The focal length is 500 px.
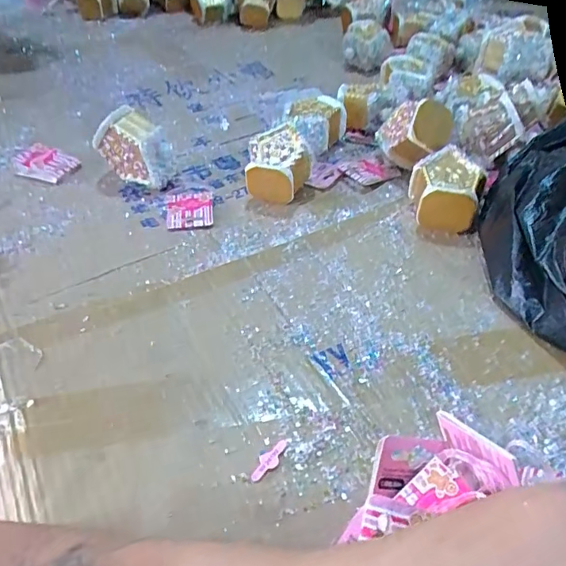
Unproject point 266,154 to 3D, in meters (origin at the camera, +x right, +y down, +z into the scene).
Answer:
(-0.017, -0.132, 0.514)

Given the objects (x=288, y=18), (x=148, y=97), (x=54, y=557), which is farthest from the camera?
(x=288, y=18)

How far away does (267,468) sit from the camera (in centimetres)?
31.0

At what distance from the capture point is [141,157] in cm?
51.8

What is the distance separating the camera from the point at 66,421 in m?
0.336

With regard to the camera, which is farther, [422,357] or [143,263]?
[143,263]

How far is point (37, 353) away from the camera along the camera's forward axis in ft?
1.228

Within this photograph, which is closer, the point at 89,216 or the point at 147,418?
the point at 147,418

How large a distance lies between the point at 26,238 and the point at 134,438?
0.270 meters

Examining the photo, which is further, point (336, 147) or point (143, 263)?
point (336, 147)

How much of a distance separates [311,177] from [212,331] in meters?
0.240

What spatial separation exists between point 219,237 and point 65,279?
0.143 m

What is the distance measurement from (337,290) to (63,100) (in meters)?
0.477

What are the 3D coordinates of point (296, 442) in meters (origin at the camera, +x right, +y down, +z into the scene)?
(0.009, 0.103, 0.324)

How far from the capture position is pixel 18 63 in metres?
0.820

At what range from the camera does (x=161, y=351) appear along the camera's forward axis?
37.8 centimetres

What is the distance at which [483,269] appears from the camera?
1.455ft

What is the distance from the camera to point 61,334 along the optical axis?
392mm

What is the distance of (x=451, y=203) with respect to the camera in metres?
0.460

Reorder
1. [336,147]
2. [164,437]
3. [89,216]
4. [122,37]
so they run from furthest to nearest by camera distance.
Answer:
[122,37] → [336,147] → [89,216] → [164,437]

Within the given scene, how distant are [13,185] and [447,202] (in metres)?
0.462

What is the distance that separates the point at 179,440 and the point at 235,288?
0.466 feet

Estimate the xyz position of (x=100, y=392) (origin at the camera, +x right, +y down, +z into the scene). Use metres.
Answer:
(-0.129, 0.077, 0.355)
